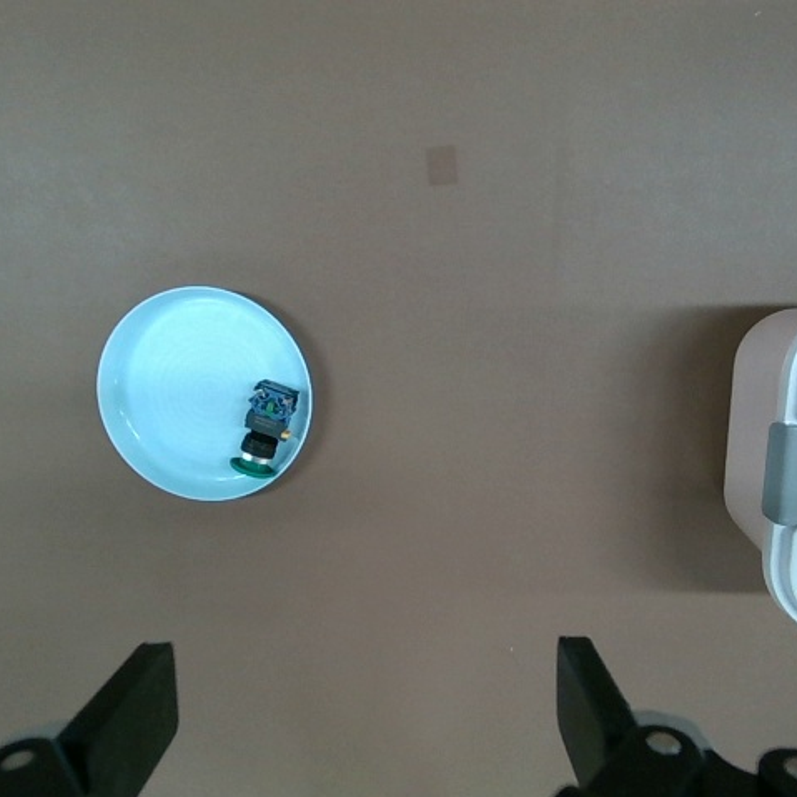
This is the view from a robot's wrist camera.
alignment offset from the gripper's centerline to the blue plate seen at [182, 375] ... 19 centimetres left and 5 centimetres up
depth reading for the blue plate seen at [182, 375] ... 56 centimetres
